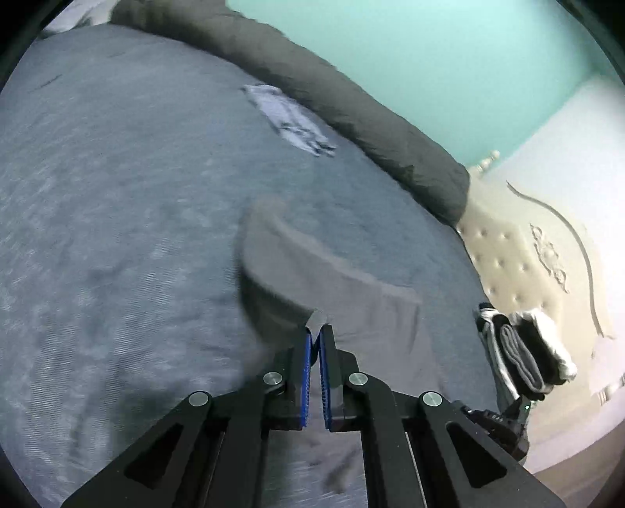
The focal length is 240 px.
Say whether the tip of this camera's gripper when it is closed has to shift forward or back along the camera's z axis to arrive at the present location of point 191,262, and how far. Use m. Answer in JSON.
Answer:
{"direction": "forward", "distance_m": 0.039}

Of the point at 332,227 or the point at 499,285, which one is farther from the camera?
the point at 499,285

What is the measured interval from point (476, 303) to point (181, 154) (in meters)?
0.890

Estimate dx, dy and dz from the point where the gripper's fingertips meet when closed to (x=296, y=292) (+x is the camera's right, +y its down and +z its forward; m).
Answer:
(-0.016, -0.011, 0.091)

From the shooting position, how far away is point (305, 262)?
25.1 centimetres

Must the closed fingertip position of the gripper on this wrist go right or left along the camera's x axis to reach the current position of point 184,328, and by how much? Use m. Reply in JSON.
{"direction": "left", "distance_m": 0.088}

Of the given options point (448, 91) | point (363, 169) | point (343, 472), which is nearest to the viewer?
point (343, 472)

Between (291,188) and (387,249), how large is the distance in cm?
21.6

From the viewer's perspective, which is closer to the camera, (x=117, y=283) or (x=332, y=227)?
(x=117, y=283)

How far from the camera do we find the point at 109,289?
114mm

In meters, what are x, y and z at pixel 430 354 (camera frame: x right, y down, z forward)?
(0.191, 0.141, 0.340)

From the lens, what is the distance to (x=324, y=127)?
62.7cm

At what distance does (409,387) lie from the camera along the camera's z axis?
0.257m

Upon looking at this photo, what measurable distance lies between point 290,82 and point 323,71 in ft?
0.437

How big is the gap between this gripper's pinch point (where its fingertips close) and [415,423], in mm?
80

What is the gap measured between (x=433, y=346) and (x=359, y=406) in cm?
36.5

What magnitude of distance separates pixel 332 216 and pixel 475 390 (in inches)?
19.15

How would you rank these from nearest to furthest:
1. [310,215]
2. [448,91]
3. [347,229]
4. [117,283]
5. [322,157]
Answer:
1. [117,283]
2. [310,215]
3. [347,229]
4. [322,157]
5. [448,91]

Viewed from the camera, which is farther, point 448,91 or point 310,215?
point 448,91

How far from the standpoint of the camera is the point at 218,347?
15.5 centimetres

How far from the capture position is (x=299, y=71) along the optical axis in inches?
21.29

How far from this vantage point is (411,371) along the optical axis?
279mm

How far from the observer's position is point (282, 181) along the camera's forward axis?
31.9 cm

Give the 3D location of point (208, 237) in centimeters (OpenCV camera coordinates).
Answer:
(-9.0, -2.6, 19.0)

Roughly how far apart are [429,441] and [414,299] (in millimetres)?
385

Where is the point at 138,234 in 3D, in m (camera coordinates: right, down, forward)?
(-0.131, -0.025, 0.144)

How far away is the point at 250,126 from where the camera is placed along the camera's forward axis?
34.9cm
